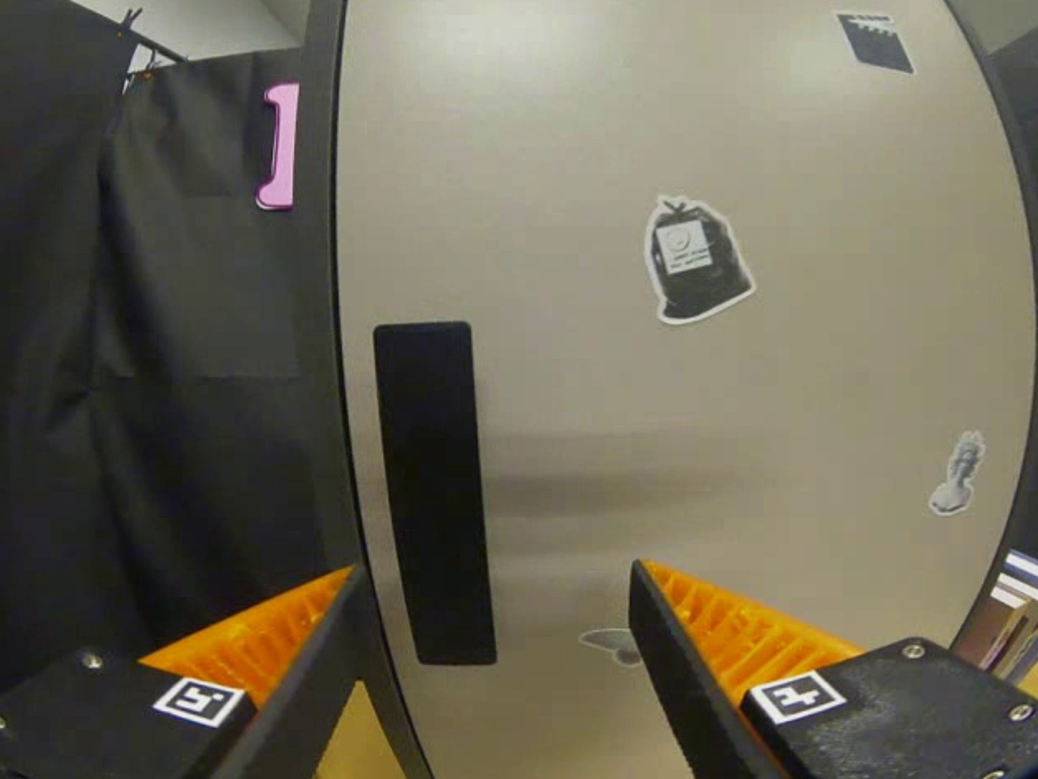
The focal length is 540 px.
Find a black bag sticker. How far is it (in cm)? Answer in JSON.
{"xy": [693, 258], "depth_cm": 18.7}
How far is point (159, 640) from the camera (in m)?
0.73
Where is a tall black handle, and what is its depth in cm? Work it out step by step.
Pixel: (422, 349)
Edges: (388, 498), (481, 490)
Size in the image = √((481 - 388)² + (498 - 490)²) = 93 px
Actual size ≈ 3.2 cm
Depth = focal length · actual size / size in the image = 540 · 3.2 / 93 = 18.6 cm
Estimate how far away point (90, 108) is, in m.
0.75
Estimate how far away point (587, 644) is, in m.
0.19
